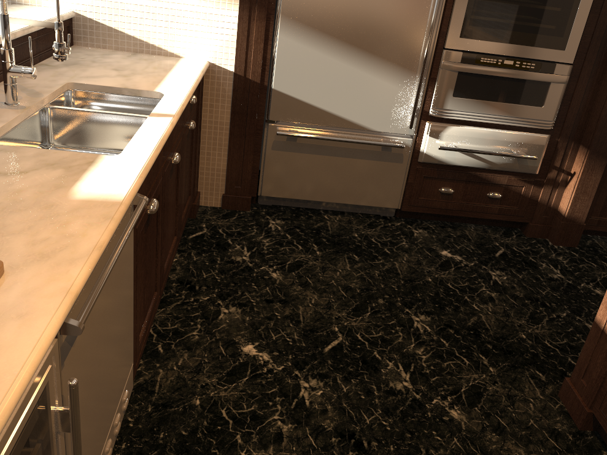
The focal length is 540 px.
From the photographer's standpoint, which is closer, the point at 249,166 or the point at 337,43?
the point at 337,43

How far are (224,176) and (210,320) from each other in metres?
1.12

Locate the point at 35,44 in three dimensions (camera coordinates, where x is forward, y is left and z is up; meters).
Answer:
(2.44, 1.24, 0.85)

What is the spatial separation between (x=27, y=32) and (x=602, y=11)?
2.94m

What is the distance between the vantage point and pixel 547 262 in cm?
331

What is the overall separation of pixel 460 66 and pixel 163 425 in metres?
2.35

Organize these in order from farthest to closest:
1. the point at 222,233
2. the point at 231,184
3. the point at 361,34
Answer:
1. the point at 231,184
2. the point at 222,233
3. the point at 361,34

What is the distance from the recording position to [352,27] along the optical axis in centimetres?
290

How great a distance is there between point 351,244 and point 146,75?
1.48 meters

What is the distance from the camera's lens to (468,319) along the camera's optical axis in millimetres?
2699

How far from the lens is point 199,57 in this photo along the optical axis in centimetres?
295

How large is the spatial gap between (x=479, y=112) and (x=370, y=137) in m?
0.65

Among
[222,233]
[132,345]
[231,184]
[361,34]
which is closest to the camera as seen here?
[132,345]

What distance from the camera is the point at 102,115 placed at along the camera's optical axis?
209cm

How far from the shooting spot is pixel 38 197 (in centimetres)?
137

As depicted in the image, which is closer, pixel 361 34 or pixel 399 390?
pixel 399 390

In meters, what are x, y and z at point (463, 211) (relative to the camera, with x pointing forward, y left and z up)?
(3.49, -1.03, 0.11)

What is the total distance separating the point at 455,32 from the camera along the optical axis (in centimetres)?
292

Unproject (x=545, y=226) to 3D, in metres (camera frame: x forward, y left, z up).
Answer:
(3.54, -1.58, 0.01)

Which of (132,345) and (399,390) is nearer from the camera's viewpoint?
(132,345)

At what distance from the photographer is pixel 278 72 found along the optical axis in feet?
9.85

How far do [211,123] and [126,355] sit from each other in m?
1.69

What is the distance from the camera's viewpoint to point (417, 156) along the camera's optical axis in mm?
3289
